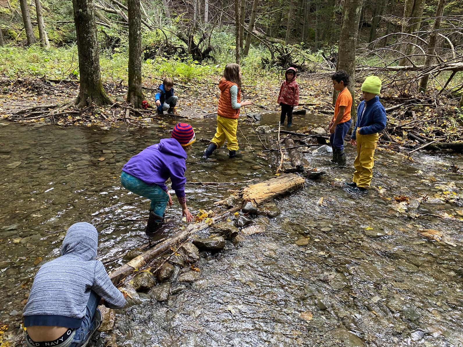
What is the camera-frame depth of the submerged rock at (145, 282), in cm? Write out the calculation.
Edge pixels: (132, 281), (155, 281)
Physical size across the line of sight ~ 23.9 cm
Size in pixels = 155 - 132 = 23 px
Focal length ~ 270 px
Depth = focal length * physical size / size in pixels = 270 * 23.9 / 23 = 280.6 cm
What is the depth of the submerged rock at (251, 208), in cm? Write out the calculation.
Edge pixels: (241, 209), (258, 209)
Physical size across the line of sight ~ 25.5 cm
Size in pixels = 258 - 241 = 17 px
Depth = focal length * physical size / size in pixels = 270 * 25.5 / 17 = 405.0 cm
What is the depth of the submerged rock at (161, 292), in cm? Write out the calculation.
Edge pixels: (149, 292), (169, 292)
Physical size across the line of sight ~ 20.4 cm
Size in pixels = 169 - 149 = 20 px
Depth = focal length * physical size / size in pixels = 270 * 20.4 / 20 = 275.4 cm
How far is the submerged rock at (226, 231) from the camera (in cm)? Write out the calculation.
Edge pixels: (213, 224), (236, 235)
Physical size across the line of sight ~ 33.9 cm
Size in pixels = sqrt((236 - 213)**2 + (235 - 224)**2) = 25 px
Depth = focal length * physical size / size in pixels = 270 * 33.9 / 25 = 366.1 cm
